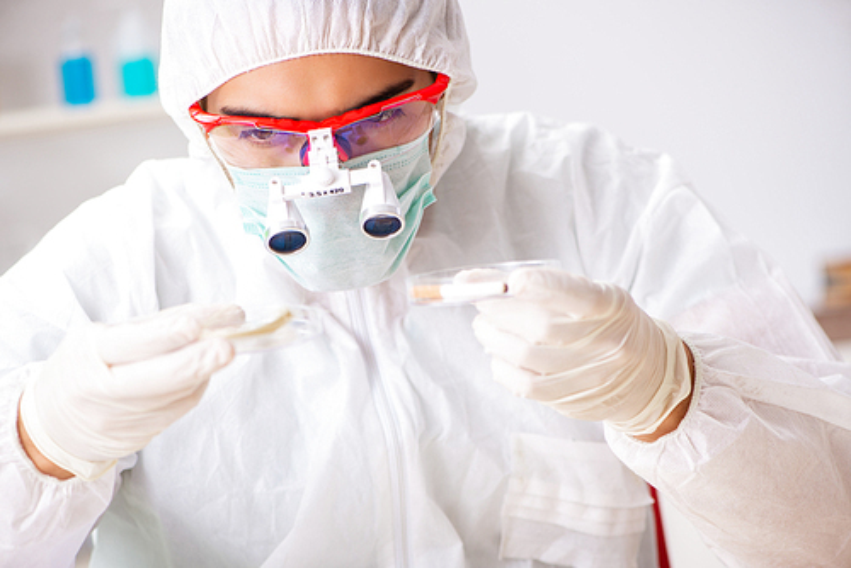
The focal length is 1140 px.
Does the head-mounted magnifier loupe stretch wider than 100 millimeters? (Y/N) N
